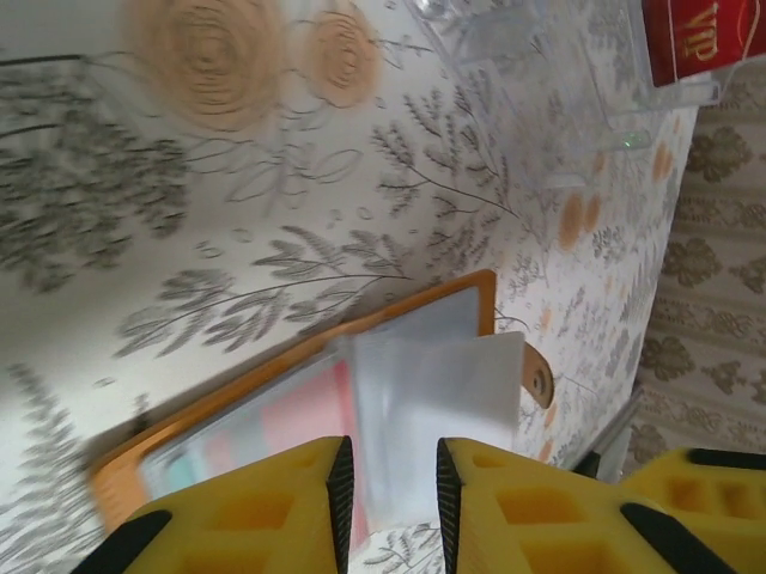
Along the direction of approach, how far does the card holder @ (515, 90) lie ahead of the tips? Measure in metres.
The card holder @ (515, 90): 0.166 m.

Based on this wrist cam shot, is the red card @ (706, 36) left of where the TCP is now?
nope

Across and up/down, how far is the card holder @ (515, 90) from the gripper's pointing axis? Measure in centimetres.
It's 5.8 cm to the right and 6.0 cm up in the gripper's frame.

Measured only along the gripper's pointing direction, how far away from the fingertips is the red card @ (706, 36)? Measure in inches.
5.9 in more.

